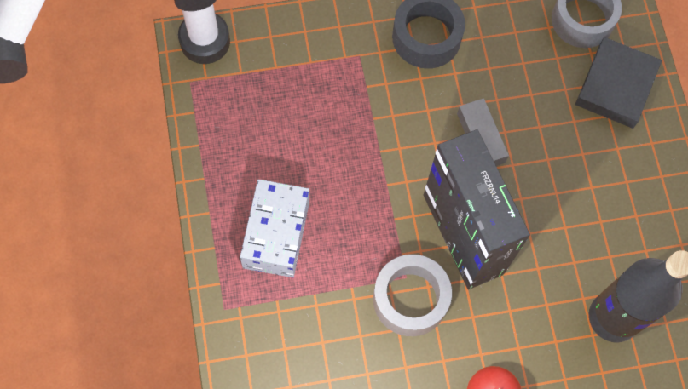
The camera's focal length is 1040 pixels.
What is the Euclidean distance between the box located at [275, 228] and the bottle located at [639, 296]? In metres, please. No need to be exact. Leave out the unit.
0.5
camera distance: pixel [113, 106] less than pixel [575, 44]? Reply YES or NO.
NO
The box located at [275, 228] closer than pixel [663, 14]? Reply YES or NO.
YES
